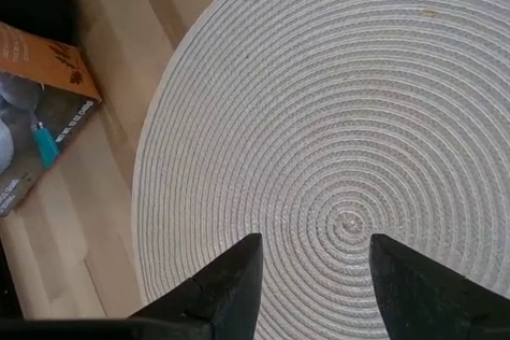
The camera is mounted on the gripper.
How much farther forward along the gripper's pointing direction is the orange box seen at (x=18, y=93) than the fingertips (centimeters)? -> 16.9 cm
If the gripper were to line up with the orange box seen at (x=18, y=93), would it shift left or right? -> left
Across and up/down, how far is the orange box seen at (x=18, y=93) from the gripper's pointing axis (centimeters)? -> 21.1 cm left / 3.4 cm up
